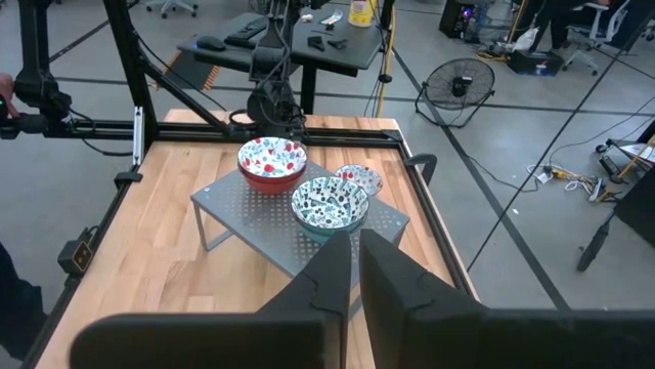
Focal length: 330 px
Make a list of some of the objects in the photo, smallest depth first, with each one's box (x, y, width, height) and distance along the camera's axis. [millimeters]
1. teal speckled bowl: [291, 177, 77, 65], 487 mm
2. red patterned bowl: [238, 165, 68, 30], 561 mm
3. small white speckled bowl: [335, 164, 48, 32], 829 mm
4. black computer mouse: [195, 36, 31, 15], 1239 mm
5. black desk: [178, 5, 204, 109], 1297 mm
6. black desk: [577, 120, 78, 152], 2034 mm
7. black floor fan: [414, 58, 81, 70], 2726 mm
8. white office chair: [563, 0, 67, 76], 4020 mm

